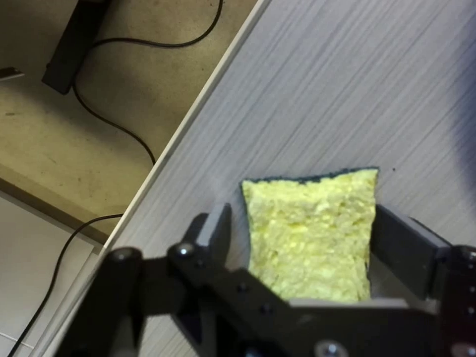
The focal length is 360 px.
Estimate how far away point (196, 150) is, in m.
0.147
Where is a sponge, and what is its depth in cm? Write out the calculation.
Pixel: (309, 233)
Edge pixels: (248, 228), (370, 235)
Size in the image = sqrt((370 - 248)**2 + (235 - 228)**2) = 122 px
True size ~ 5.0 cm
Distance = focal length * true size / size in the image = 360 * 5.0 / 122 = 14.8 cm
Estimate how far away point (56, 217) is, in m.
1.197
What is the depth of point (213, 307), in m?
0.096
